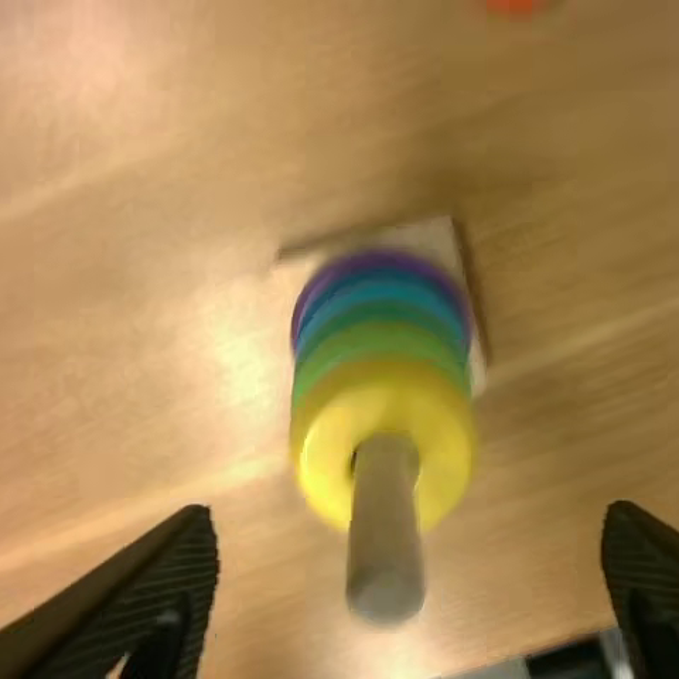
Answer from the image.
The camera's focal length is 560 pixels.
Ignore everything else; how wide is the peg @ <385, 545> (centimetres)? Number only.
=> 1.4
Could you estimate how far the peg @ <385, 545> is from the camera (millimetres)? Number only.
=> 99
